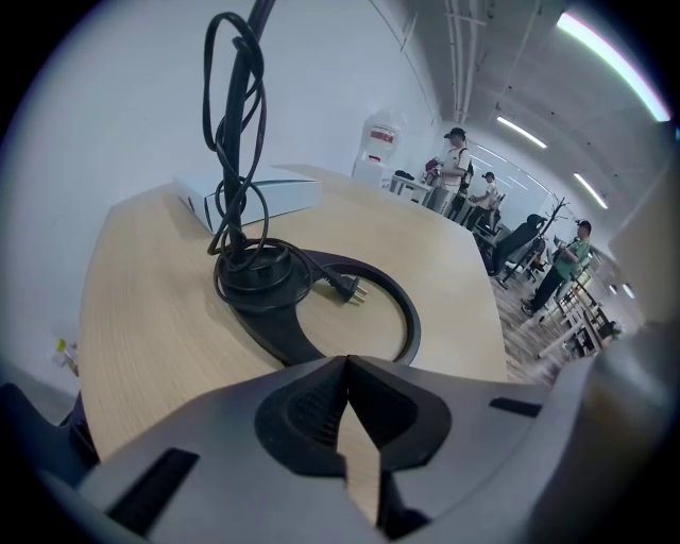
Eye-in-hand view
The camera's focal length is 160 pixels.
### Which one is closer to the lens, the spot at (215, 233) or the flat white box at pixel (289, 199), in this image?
the spot at (215, 233)

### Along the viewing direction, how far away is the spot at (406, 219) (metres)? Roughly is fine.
about 0.45 metres

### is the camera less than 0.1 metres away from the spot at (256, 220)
no

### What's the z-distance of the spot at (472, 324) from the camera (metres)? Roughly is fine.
about 0.19 metres

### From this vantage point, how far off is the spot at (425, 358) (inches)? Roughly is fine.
about 6 inches

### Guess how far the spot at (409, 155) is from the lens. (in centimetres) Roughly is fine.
about 223 centimetres

